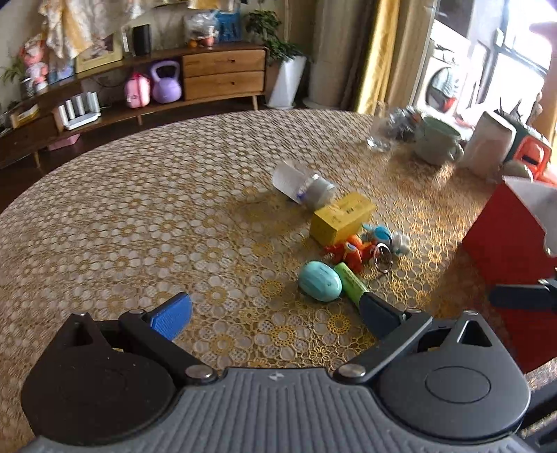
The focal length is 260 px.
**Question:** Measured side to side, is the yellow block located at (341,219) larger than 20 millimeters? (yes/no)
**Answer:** Yes.

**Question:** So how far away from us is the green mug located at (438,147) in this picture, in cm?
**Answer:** Around 38.0 centimeters.

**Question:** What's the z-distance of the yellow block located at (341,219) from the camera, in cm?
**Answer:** Around 24.9 centimeters.

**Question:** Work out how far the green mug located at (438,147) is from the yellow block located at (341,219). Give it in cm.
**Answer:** Around 29.3 centimeters.

